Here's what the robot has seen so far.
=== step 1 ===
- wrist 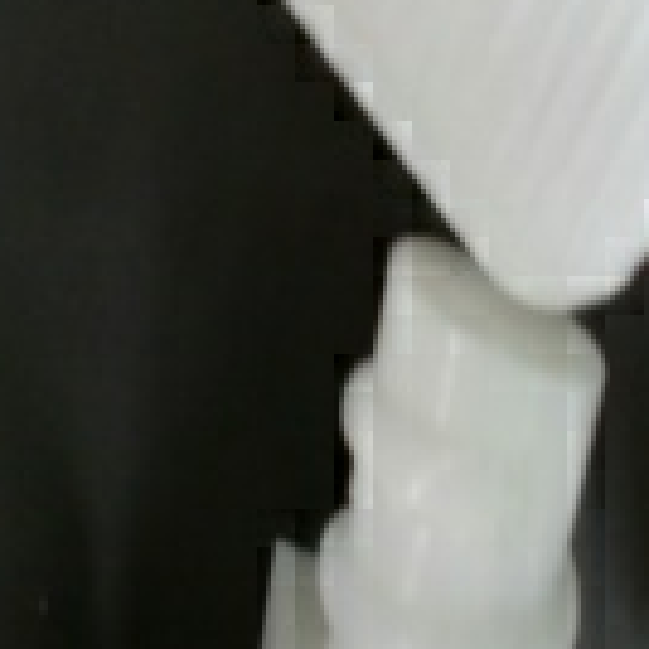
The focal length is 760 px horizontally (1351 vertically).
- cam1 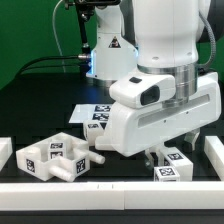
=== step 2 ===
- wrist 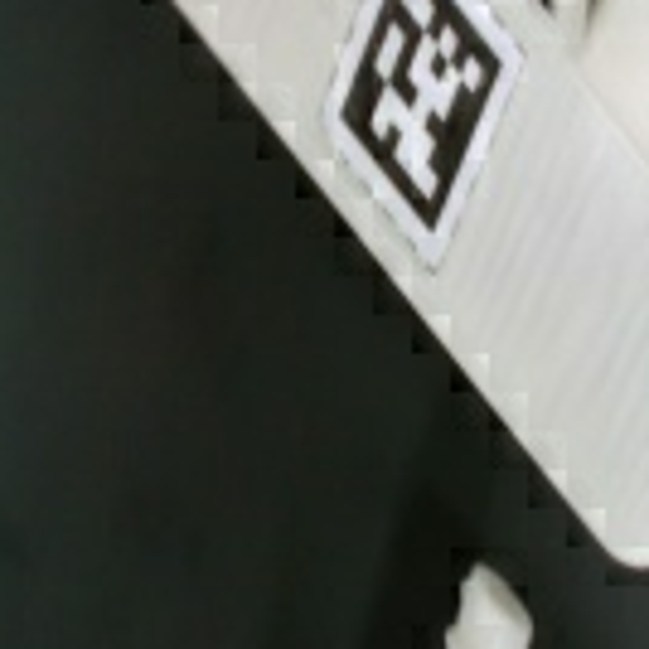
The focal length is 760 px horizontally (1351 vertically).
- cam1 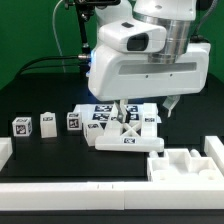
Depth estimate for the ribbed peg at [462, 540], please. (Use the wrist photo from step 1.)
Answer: 0.064 metres
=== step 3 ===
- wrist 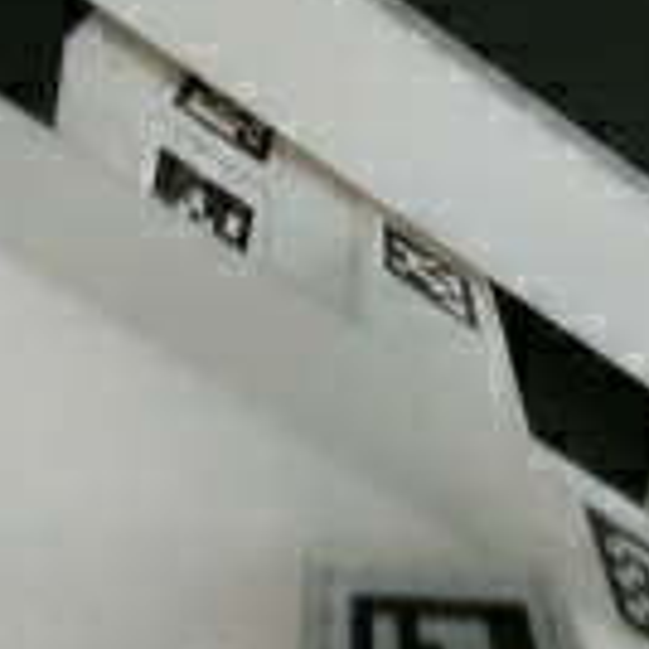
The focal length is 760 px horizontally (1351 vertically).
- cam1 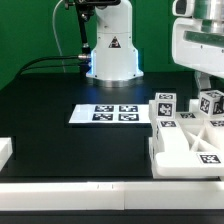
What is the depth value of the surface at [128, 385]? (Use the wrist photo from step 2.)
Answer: 0.163 metres
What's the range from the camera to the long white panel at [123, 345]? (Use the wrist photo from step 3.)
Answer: 0.093 metres
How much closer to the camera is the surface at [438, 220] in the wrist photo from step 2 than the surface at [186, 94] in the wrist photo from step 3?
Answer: 0.026 metres
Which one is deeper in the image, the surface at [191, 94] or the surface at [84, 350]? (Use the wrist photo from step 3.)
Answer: the surface at [191, 94]
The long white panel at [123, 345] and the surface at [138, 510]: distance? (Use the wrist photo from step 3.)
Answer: 0.012 metres
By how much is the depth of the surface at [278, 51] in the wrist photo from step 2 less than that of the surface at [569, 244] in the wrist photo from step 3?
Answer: 0.022 metres
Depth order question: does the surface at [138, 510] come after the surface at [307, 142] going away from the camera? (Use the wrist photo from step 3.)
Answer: no
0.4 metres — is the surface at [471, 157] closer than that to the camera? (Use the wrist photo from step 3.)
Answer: yes
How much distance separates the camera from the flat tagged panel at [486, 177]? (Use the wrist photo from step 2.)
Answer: 0.128 metres
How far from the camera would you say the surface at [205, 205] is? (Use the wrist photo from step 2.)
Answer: 0.157 metres
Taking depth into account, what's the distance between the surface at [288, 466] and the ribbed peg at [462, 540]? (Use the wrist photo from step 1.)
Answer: 0.028 metres
